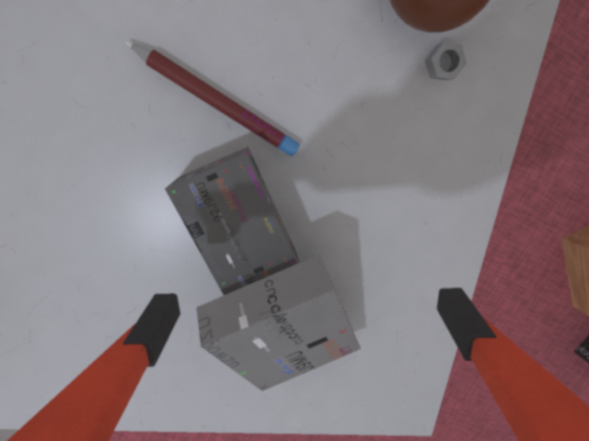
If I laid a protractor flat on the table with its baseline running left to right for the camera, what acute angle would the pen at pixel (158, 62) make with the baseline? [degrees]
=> 32 degrees
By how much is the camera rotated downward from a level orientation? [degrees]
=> 73 degrees
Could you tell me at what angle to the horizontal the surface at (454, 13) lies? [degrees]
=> 56 degrees
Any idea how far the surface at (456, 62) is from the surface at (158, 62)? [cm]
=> 17.2 cm
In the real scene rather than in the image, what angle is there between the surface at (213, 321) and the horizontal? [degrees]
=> 59 degrees
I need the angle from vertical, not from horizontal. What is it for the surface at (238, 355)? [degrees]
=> 59 degrees
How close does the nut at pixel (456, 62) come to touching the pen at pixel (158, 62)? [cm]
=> 9.1 cm
